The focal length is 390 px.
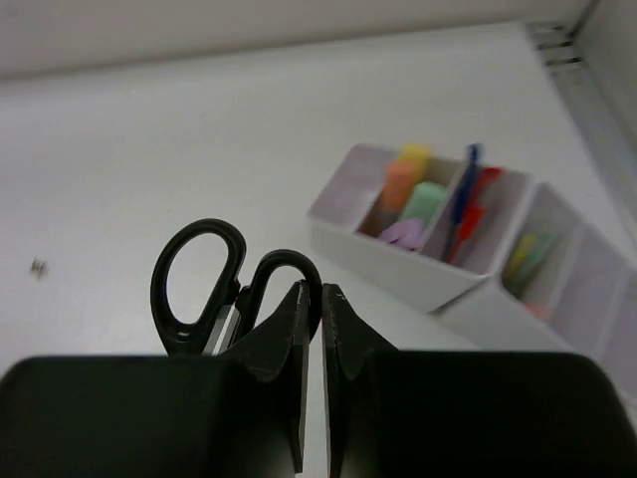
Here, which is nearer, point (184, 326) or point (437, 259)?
point (184, 326)

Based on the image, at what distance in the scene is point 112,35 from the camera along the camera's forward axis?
1.511ft

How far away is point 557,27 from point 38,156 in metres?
0.687

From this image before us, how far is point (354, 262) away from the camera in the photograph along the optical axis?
1.210ft

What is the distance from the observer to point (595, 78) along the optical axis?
511mm

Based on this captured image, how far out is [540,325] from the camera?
0.262 meters

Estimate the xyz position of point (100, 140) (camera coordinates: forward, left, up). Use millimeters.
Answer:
(444, 246, 110)

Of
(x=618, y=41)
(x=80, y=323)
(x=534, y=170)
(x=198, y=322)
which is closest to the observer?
(x=198, y=322)

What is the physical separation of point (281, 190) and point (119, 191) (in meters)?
0.174

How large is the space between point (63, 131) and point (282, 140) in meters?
0.254

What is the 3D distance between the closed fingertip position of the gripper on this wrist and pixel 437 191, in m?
0.187

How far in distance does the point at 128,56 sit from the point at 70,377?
559 millimetres

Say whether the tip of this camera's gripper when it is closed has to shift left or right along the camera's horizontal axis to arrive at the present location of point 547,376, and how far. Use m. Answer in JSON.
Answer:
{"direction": "right", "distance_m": 0.019}

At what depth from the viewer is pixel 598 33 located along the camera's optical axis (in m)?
0.535

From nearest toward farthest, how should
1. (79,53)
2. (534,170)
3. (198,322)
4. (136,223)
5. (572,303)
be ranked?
1. (198,322)
2. (572,303)
3. (136,223)
4. (534,170)
5. (79,53)

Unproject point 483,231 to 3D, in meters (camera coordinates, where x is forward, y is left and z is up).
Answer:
(0.316, -0.136, 0.005)

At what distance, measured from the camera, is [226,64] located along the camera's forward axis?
1.597ft

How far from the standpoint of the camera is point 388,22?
50.4cm

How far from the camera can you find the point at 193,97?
1.537 ft

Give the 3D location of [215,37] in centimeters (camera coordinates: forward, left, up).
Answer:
(48.5, 12.4, 24.9)

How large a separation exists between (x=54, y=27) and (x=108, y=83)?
0.246 ft

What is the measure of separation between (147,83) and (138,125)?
0.063 m

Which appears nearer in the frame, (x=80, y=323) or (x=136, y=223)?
(x=80, y=323)

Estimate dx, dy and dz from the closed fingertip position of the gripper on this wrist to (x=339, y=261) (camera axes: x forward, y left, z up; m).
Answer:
(0.242, -0.025, -0.003)

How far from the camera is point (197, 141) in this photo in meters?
0.445

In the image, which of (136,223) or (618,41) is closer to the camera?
(136,223)

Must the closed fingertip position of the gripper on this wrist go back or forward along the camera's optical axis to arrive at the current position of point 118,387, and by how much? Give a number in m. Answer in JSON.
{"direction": "back", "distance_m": 0.117}
